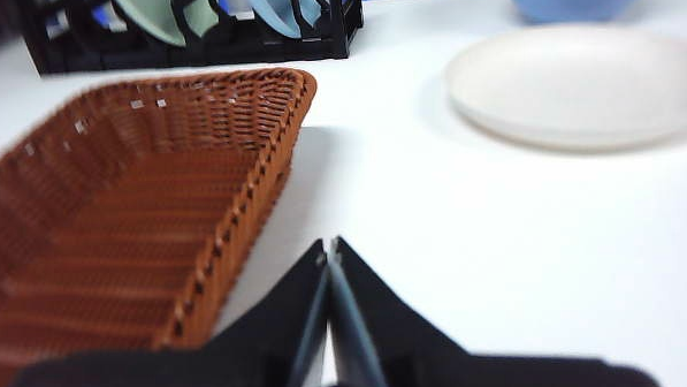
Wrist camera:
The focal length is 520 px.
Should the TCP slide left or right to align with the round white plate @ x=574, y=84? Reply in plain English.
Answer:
Horizontally, the round white plate @ x=574, y=84 is offset from the gripper to the right.
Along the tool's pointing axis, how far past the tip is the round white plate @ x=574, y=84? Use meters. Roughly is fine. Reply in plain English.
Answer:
Ignoring sideways offset, the round white plate @ x=574, y=84 is ahead of the fingertips along the tool axis by 0.32 m.
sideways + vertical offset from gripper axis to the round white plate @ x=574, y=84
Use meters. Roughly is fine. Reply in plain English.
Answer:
In the gripper's own frame, pointing the fingers straight at the round white plate @ x=574, y=84 calls for a shift of 0.20 m to the right and 0.03 m down.
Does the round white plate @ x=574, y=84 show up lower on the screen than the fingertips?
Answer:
No.
